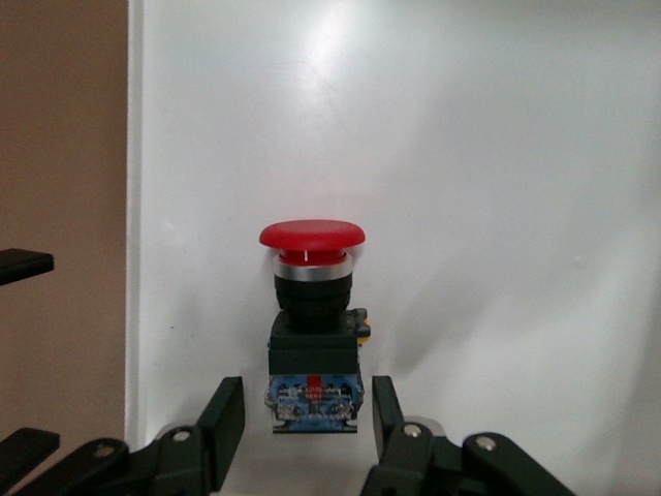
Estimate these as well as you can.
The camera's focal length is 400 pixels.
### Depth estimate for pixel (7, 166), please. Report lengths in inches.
Its depth is about 12 inches.

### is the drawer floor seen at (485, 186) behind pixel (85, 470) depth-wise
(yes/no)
yes

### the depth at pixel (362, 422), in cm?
I'd estimate 18 centimetres.

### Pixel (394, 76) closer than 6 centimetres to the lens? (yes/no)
no

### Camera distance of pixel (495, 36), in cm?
About 16 centimetres from the camera.

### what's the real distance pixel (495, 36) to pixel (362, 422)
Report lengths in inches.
7 inches or so.

